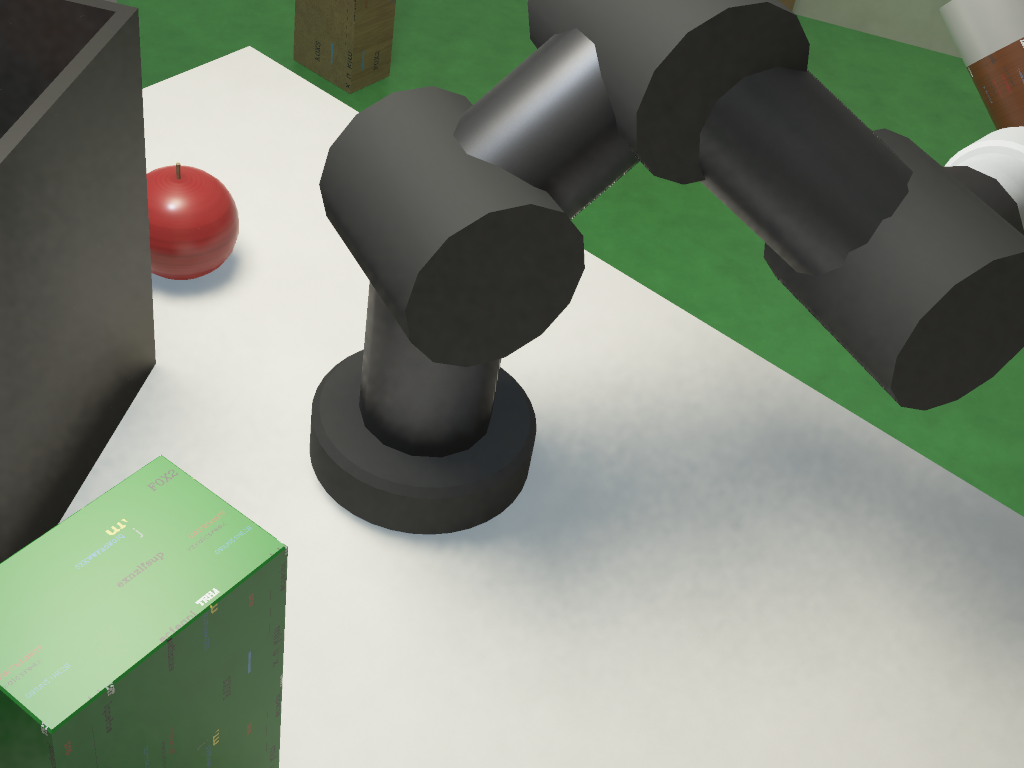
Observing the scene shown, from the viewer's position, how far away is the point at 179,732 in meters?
0.48

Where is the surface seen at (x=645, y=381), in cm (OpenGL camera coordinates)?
(7.9, 0.1, -83.0)

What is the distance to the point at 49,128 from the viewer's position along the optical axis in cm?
57.4

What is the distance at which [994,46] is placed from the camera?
842mm

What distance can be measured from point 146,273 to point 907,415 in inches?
61.98

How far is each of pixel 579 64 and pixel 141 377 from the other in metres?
0.31

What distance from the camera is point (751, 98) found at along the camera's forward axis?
612mm

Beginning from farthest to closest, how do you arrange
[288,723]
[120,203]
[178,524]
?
[120,203], [288,723], [178,524]

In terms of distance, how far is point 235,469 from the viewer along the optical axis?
2.411ft

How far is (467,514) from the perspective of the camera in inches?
28.04

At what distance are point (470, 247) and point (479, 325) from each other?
0.05m

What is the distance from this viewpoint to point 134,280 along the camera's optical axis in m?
0.72

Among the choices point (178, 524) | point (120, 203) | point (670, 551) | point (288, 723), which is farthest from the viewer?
point (670, 551)

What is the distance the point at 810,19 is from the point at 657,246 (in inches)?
38.23

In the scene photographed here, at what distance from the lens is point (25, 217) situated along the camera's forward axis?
22.50 inches

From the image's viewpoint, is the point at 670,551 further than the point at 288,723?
Yes

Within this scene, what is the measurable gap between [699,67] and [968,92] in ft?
8.11

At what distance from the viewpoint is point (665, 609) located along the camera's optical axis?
0.70 m

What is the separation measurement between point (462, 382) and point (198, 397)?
0.17 m

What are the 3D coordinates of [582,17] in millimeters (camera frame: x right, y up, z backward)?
(31, 163, -620)

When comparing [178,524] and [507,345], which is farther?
[507,345]

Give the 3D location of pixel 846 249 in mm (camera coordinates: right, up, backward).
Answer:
(150, 60, -624)
